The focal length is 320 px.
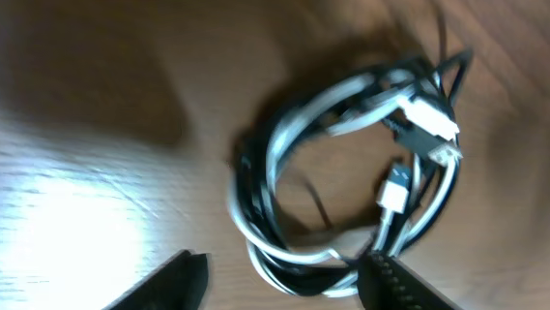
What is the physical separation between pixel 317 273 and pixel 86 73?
12.4 cm

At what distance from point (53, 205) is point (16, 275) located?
0.095 ft

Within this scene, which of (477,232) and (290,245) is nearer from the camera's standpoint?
(290,245)

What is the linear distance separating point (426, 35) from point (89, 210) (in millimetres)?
167

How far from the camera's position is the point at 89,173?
0.352 feet

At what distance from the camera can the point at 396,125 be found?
0.15 meters

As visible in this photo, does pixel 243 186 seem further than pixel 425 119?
No

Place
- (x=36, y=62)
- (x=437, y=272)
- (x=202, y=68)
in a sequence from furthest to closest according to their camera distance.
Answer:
(x=437, y=272), (x=202, y=68), (x=36, y=62)

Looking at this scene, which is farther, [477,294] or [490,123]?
[477,294]

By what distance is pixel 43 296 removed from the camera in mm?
117

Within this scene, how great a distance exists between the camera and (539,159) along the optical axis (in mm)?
281

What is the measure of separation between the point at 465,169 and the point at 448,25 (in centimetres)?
11.3

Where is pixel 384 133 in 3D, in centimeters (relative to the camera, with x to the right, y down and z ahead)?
(5.9, -1.2, 16.7)

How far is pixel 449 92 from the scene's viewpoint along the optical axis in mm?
175

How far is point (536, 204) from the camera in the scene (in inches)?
12.78

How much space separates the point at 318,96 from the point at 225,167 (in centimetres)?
4.7

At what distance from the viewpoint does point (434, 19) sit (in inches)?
6.00

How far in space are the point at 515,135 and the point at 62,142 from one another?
0.29 m

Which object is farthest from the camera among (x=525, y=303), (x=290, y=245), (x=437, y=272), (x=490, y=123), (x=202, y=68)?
(x=525, y=303)

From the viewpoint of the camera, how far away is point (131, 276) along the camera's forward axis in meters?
0.13

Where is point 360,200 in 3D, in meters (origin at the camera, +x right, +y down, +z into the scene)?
(0.049, 0.026, 0.180)

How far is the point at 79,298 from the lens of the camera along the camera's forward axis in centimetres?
12.4

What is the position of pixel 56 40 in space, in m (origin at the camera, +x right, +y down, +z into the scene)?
(-0.061, -0.032, 0.089)
